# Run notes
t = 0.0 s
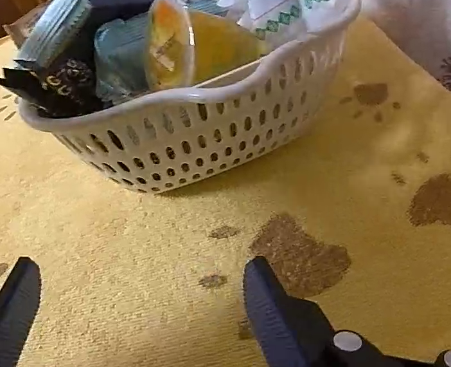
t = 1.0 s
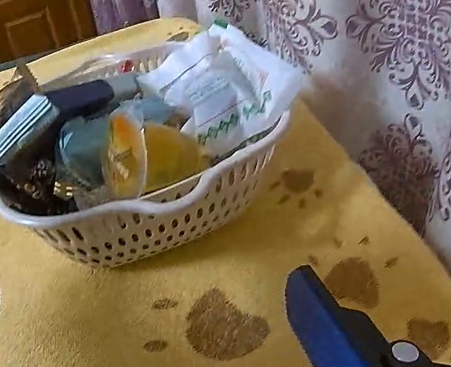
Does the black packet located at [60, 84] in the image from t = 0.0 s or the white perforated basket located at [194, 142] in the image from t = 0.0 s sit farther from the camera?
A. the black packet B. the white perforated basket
B
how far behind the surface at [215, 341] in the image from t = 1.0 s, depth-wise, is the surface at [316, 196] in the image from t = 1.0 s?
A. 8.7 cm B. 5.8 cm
B
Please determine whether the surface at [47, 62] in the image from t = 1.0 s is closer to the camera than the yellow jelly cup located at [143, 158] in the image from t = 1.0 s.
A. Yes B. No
B
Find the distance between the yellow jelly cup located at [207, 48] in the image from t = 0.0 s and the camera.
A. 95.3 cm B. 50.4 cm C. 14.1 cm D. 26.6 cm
C
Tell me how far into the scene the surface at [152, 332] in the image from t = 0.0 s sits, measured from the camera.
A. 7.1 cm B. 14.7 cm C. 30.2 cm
B
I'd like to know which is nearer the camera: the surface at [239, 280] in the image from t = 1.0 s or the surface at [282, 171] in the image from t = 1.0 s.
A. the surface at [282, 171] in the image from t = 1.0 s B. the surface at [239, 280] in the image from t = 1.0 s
B
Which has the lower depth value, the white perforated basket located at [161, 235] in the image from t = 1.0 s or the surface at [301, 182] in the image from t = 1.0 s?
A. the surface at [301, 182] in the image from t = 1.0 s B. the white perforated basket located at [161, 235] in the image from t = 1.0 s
B
